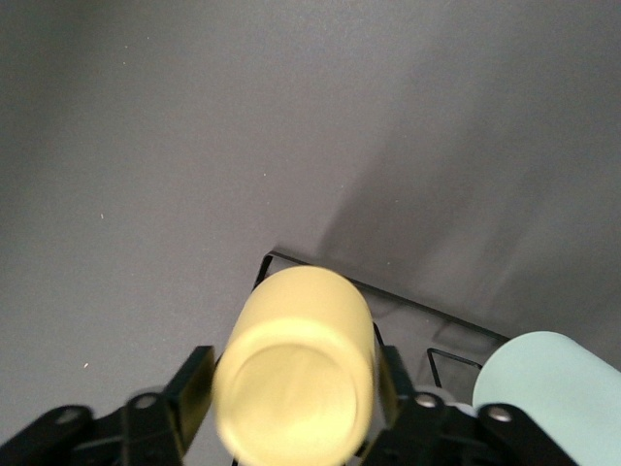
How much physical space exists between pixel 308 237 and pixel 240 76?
0.438ft

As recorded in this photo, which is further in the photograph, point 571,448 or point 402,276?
point 402,276

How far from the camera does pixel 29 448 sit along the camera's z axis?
92 millimetres

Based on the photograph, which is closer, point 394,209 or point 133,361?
point 394,209

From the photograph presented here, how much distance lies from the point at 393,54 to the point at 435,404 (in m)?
0.250

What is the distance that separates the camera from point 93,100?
0.293 meters

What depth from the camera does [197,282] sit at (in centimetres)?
30.4

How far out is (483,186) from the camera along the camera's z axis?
284 mm

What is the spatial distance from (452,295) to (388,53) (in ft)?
0.625

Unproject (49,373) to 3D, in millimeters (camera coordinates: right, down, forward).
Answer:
(-226, 119, 319)

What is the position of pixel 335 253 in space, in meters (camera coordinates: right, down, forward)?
(0.017, 0.015, 0.295)

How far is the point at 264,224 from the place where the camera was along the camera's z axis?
0.971 feet

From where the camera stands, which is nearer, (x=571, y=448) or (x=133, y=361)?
(x=571, y=448)

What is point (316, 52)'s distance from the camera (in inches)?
11.02

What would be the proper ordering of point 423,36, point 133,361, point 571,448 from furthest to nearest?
point 133,361 → point 423,36 → point 571,448

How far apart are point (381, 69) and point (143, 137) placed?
0.191 meters

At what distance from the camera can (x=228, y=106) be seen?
11.33 inches

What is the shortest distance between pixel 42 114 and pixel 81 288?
0.144 m

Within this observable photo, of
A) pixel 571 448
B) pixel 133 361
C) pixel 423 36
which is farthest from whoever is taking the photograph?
pixel 133 361

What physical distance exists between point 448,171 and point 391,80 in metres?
0.081

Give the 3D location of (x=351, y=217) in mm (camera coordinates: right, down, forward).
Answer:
(30, -13, 292)

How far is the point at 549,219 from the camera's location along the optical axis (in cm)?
28.4

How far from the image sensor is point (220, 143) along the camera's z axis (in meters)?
0.291
